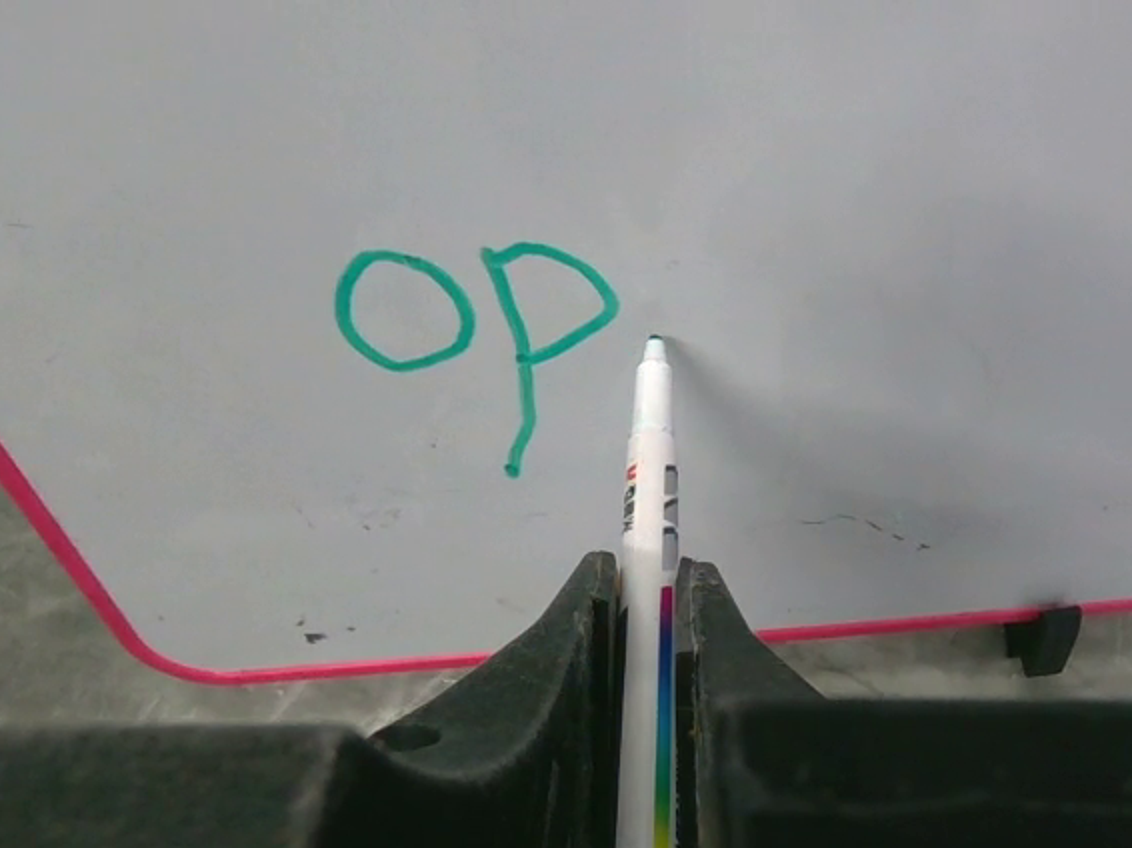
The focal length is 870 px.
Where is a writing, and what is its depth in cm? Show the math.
Position in the image: (497, 259)
Endpoints: (335, 311), (473, 311)
Size in pixels = 473 - 335 = 138 px
True size ≈ 3.0 cm
Distance = focal length × true size / size in pixels = 870 × 3.0 / 138 = 18.9 cm
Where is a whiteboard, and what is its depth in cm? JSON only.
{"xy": [1067, 259], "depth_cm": 20.0}
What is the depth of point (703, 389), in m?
0.22
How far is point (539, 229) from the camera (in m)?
0.18
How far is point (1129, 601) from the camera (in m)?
0.29
